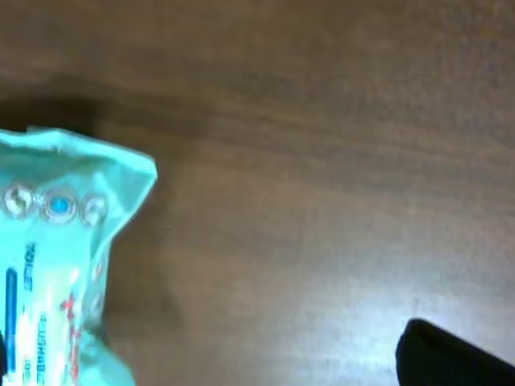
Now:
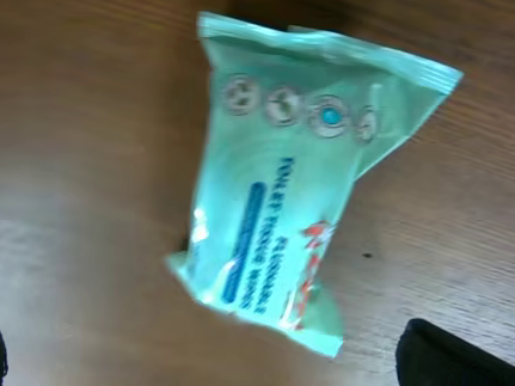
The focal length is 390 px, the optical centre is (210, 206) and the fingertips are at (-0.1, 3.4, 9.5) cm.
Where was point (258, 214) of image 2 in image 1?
[16, 298]
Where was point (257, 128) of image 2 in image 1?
[0, 222]
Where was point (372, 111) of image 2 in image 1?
[94, 197]
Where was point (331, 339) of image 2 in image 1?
out of view
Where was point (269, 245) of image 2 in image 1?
[32, 324]
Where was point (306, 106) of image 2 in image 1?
[36, 200]
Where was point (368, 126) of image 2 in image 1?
[93, 209]
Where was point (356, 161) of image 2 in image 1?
[88, 242]
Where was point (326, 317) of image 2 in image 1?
[110, 376]
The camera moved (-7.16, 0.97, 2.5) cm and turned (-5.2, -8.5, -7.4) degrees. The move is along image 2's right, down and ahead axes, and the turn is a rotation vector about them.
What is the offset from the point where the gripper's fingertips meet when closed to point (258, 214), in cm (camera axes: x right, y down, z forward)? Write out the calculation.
Match in image 1: (16, 298)
Lens distortion: small
Corrected for the turn = (16, 298) rotated by (5.2, 8.5, 7.4) degrees = (79, 237)
Parallax in x = 79 - 258 = -179 px
Pixels from centre = 79 - 210 = -131 px
Depth = (focal length × move right - pixels from centre × move ahead) / parallax = (390 × (-7.16) - (-131) × 2.5) / (-179) = (-2792.4 - (-327.5)) / (-179) = -2464.9 / (-179) = 13.8 cm
Right of the camera = (x - centre x) × depth / focal length = (258 - 210) × 13.8 / 390 = 1.7 cm
Down from the camera = (y - centre y) × depth / focal length = (214 - 206) × 13.8 / 390 = 0.3 cm
Offset = (right, down, depth) - fingertips = (1.7, 0.3, 13.8) - (-0.1, 3.4, 9.5) = (1.8, -3.1, 4.3) cm
Would the fingertips close on that exact spot? no
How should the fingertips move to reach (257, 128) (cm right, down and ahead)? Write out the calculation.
Match in image 1: (0, 222)
Lens distortion: small
Corrected for the turn = (0, 222) rotated by (5.2, 8.5, 7.4) degrees = (71, 165)
Parallax in x = 71 - 257 = -186 px
Pixels from centre = 71 - 210 = -139 px
Depth = (focal length × move right - pixels from centre × move ahead) / parallax = (390 × (-7.16) - (-139) × 2.5) / (-186) = (-2792.4 - (-347.5)) / (-186) = -2444.9 / (-186) = 13.1 cm
Right of the camera = (x - centre x) × depth / focal length = (257 - 210) × 13.1 / 390 = 1.6 cm
Down from the camera = (y - centre y) × depth / focal length = (128 - 206) × 13.1 / 390 = -2.6 cm
Offset = (right, down, depth) - fingertips = (1.6, -2.6, 13.1) - (-0.1, 3.4, 9.5) = (1.7, -6.0, 3.6) cm
Would the fingertips close on that exact spot? no
